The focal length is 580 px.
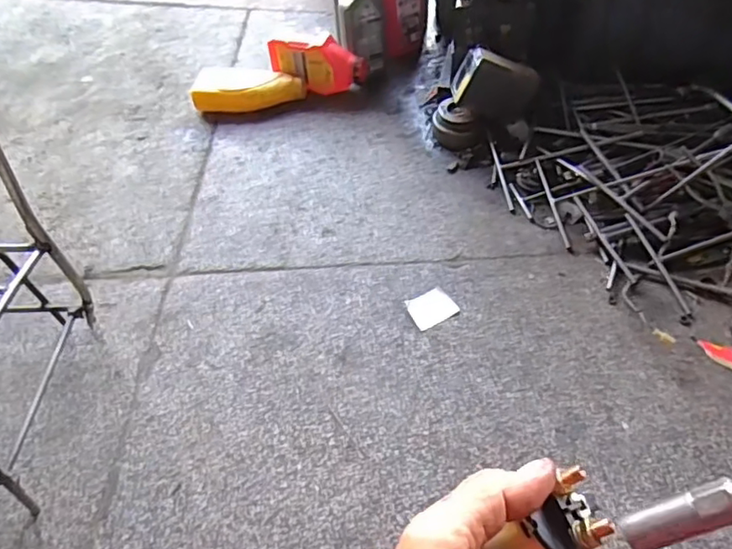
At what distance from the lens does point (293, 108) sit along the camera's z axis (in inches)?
52.21

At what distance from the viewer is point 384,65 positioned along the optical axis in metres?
1.38

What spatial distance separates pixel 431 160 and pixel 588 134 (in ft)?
1.01

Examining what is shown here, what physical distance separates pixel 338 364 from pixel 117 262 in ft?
1.49

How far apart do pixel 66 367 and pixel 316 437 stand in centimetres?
39.4

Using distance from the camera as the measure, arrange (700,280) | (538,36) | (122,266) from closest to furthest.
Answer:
(700,280) → (122,266) → (538,36)

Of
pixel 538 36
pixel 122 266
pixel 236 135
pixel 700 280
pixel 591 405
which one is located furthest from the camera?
pixel 236 135

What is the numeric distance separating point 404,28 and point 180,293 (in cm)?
86.5

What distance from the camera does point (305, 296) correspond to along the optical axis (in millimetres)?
944

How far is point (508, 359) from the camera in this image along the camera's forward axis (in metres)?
0.85

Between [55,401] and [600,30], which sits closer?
[55,401]

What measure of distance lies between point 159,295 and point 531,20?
852mm

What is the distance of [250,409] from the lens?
0.81 m

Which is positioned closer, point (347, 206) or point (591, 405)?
point (591, 405)

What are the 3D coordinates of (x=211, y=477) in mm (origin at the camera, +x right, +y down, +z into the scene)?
(-197, 260, 751)

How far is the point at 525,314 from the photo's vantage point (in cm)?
89.9

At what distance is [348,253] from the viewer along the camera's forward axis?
100.4 cm

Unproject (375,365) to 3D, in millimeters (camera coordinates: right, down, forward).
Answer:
(15, 134, 851)

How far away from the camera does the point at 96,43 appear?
1.61 m

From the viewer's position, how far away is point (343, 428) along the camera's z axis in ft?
2.58

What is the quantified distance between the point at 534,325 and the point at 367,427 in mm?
306

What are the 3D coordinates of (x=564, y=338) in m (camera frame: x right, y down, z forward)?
(0.301, 0.097, 0.867)

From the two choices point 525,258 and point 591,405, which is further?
point 525,258
